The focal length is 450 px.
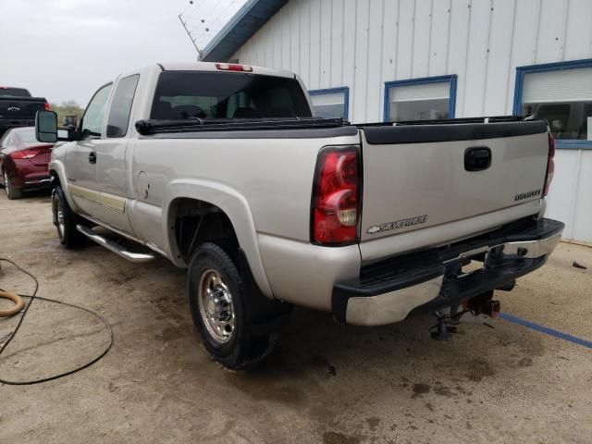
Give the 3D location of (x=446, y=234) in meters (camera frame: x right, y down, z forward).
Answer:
(0.85, 0.07, 2.56)

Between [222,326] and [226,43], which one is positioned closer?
[222,326]

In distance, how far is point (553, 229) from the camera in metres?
3.05

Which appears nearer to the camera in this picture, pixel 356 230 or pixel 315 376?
pixel 356 230

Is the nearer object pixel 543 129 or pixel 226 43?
pixel 543 129

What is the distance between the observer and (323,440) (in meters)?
2.37

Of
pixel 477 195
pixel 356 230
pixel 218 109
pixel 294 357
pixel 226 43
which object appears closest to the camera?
pixel 356 230

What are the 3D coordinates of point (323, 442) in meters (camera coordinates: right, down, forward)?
(0.14, 1.14, 2.35)

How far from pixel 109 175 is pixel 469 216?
312cm

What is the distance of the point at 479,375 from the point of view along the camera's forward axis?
298cm

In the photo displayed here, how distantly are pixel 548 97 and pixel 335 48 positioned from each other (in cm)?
405

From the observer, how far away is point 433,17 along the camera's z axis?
23.0 ft

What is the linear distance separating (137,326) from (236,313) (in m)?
1.45

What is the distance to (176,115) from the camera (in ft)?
12.6

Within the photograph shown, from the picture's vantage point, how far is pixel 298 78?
15.1 ft

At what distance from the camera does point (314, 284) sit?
2221 millimetres

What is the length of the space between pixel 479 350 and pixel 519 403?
2.17ft

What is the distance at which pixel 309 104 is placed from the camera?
461 centimetres

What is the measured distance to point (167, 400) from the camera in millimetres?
2736

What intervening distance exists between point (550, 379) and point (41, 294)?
4.48 meters

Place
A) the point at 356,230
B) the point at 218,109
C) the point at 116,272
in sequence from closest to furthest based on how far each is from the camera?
the point at 356,230 < the point at 218,109 < the point at 116,272

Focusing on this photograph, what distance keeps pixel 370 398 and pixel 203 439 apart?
1003mm

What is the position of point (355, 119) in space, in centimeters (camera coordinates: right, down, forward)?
(112, -192, 852)
